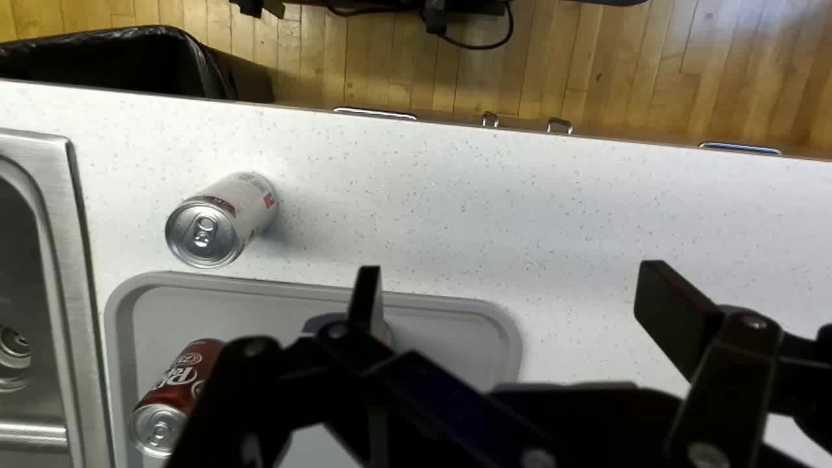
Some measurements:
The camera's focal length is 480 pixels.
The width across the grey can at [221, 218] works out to 5.5 cm.
